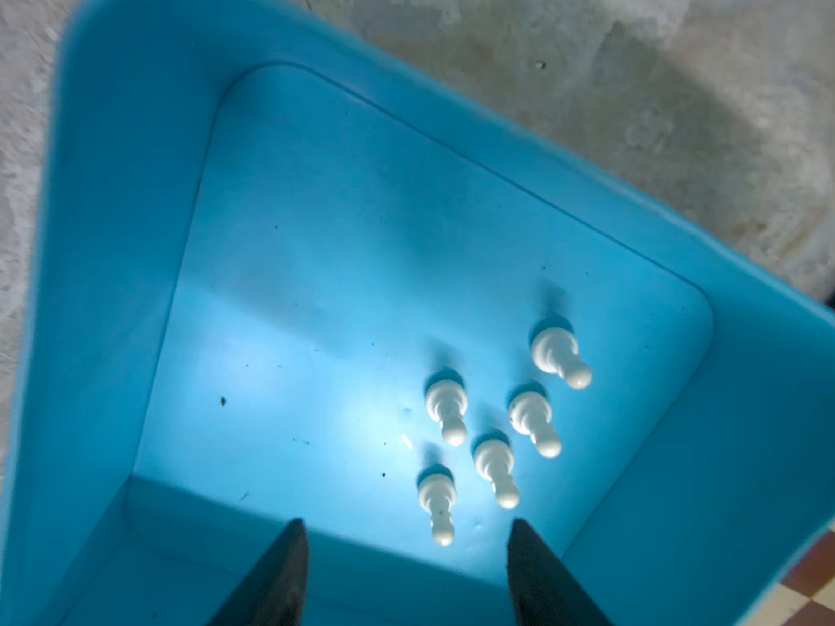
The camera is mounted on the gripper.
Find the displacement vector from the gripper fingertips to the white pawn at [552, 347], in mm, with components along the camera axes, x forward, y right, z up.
32, 51, 44
